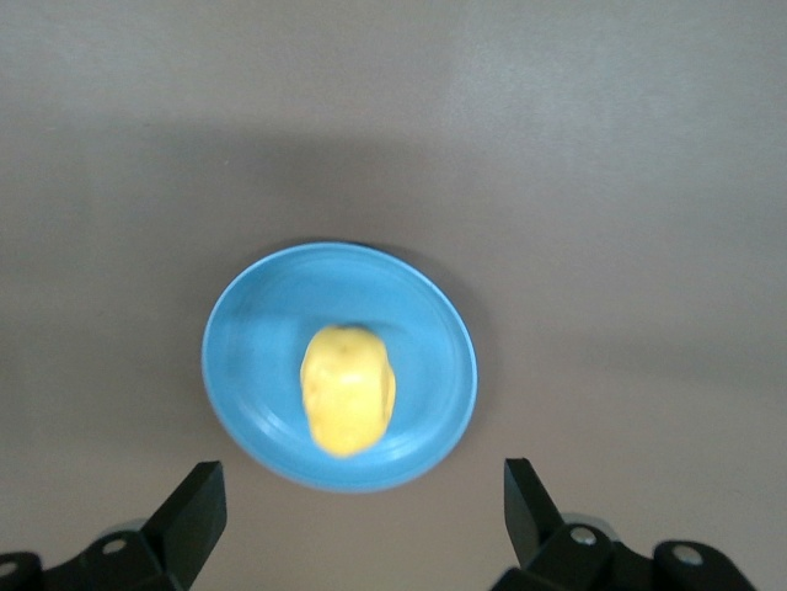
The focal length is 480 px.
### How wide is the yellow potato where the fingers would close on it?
6.4 cm

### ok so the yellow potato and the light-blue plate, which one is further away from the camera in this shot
The light-blue plate

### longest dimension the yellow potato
9.0 cm

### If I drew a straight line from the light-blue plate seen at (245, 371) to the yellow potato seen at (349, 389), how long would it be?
10.2 cm

